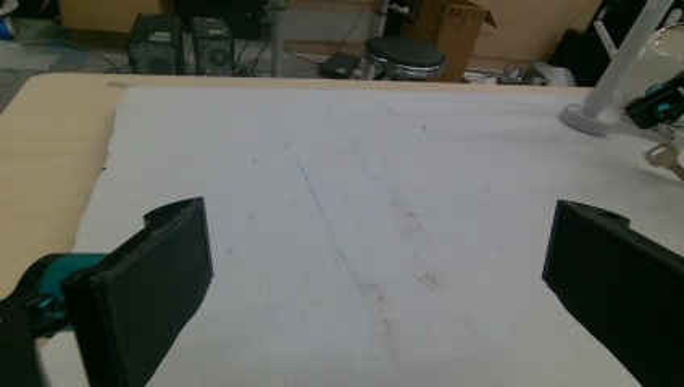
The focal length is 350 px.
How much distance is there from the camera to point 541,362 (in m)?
0.17

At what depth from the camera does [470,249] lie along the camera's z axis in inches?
9.09

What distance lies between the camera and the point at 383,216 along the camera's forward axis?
24.3cm

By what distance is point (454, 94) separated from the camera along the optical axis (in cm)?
46.1

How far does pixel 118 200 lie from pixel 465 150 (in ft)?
0.95

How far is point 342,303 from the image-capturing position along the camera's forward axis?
0.18 meters

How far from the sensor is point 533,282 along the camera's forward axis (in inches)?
8.50

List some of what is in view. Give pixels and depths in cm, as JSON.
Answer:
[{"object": "post", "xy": [618, 68], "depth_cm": 39.9}, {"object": "key", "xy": [665, 158], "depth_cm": 36.5}]

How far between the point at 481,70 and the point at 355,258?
271.3cm

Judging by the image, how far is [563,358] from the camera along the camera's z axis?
0.18 metres

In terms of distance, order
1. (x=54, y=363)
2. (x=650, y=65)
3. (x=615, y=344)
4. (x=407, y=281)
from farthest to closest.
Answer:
(x=650, y=65)
(x=407, y=281)
(x=54, y=363)
(x=615, y=344)

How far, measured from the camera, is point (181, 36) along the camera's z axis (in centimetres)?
143.4

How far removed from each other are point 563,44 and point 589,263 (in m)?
3.00

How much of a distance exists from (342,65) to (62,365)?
7.396 feet

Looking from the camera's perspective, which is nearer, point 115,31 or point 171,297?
point 171,297

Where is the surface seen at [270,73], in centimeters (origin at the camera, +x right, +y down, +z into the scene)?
(-37.8, -63.2, 183.5)

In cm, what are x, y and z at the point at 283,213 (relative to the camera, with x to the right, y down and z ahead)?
(-3.9, 1.3, 22.9)

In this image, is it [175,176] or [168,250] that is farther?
[175,176]
